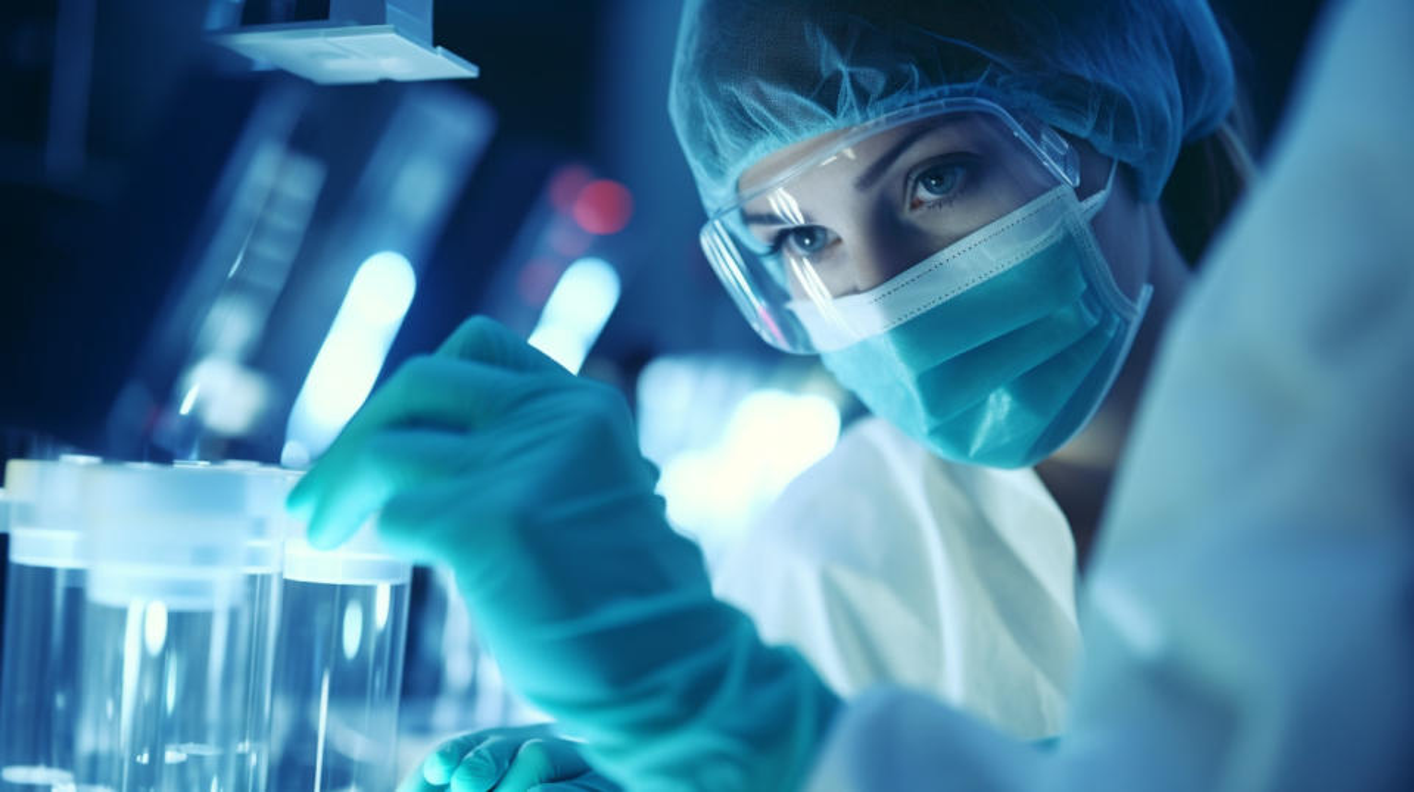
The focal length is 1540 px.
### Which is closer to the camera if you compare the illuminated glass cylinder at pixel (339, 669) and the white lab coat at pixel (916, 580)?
The illuminated glass cylinder.

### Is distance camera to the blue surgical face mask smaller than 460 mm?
No.

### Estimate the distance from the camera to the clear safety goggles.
621 mm.

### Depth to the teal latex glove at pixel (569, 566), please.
469 mm.

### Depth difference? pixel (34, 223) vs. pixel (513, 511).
174 mm.

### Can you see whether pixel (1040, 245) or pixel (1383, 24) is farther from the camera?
Pixel (1040, 245).

